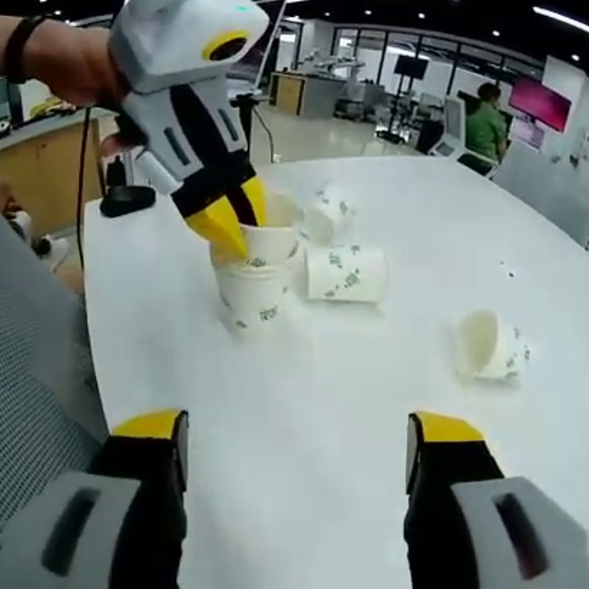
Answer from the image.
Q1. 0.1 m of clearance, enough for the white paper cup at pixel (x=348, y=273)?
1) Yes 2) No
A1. 1

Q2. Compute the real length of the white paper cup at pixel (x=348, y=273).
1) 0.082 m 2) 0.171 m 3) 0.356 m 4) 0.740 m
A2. 1

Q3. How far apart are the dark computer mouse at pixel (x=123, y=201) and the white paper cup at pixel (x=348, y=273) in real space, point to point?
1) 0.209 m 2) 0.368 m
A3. 2

